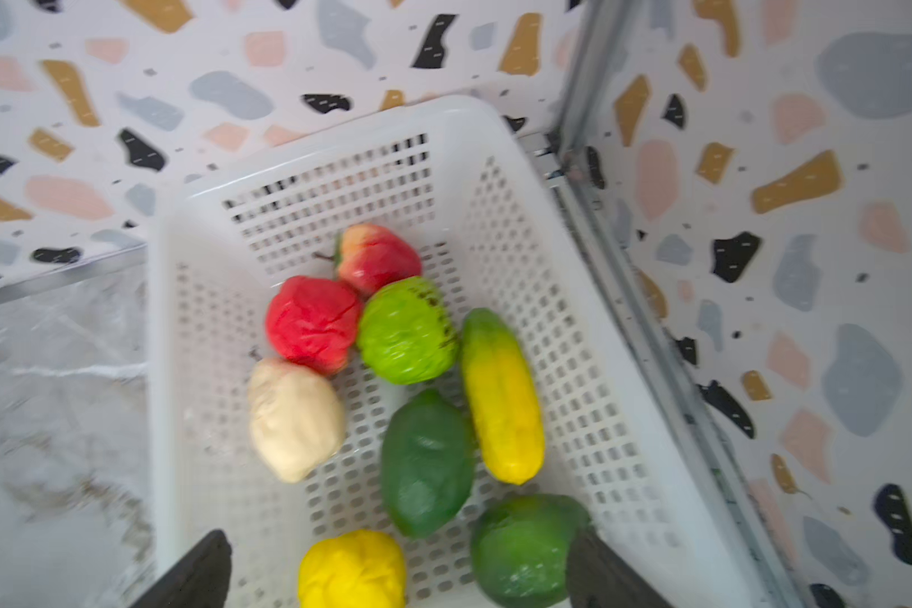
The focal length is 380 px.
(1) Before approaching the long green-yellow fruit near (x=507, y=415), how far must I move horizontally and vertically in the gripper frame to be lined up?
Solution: The alignment correction needed for the long green-yellow fruit near (x=507, y=415) in the gripper's frame is 7.2 cm to the right and 6.7 cm down.
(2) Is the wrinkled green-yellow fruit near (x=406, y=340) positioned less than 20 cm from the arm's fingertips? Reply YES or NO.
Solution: YES
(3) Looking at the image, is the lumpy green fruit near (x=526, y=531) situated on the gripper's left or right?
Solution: Pretty sure it's right.
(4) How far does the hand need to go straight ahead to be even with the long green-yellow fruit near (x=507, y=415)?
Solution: 13.4 cm more.
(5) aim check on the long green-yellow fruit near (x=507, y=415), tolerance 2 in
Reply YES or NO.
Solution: NO
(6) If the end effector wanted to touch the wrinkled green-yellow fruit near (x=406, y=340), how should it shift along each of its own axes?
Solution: Shift 0.6 cm to the right, 3.2 cm down and 16.6 cm forward.
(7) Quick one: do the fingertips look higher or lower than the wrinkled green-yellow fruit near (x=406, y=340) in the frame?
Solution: In the frame, the fingertips appear lower than the wrinkled green-yellow fruit near (x=406, y=340).
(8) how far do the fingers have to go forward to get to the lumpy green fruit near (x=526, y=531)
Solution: Estimated 8.3 cm.
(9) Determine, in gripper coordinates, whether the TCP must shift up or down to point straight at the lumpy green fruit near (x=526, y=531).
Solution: For pointing at the lumpy green fruit near (x=526, y=531), the required vertical shift in the end effector's frame is down.
